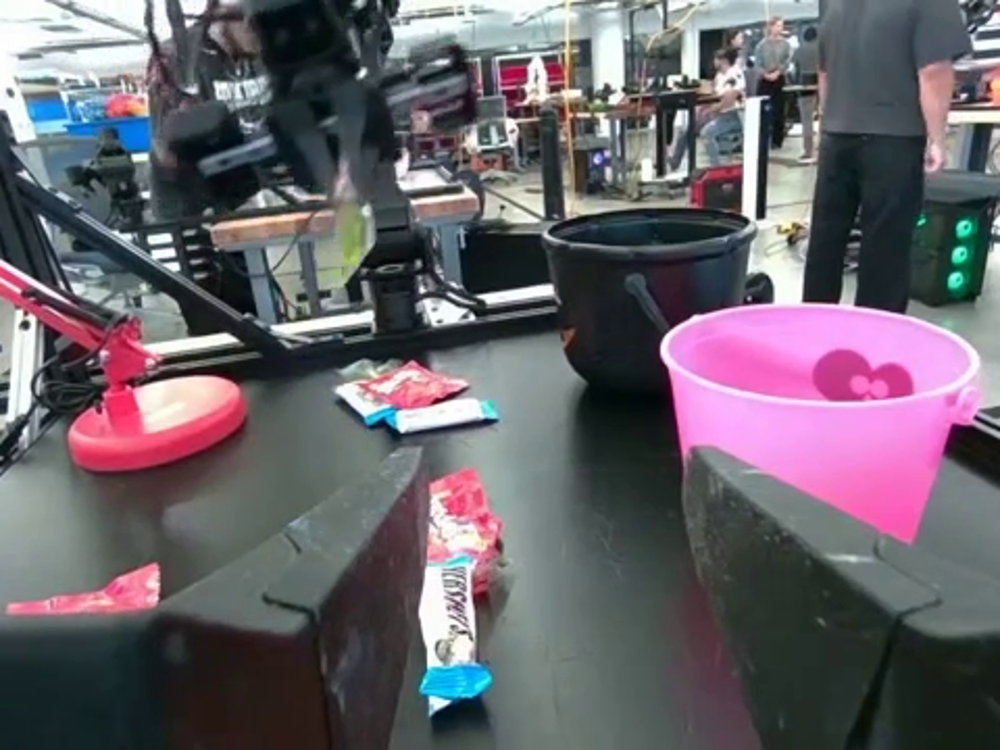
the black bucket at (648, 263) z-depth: 497 mm
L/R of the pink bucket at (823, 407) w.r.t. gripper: right
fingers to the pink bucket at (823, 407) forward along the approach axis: 163 mm
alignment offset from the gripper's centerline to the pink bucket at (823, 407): 127 mm right; 57 mm down
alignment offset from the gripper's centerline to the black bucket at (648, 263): 103 mm right; 45 mm down
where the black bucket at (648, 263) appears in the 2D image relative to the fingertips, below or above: above
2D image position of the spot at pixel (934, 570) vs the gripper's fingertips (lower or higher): lower
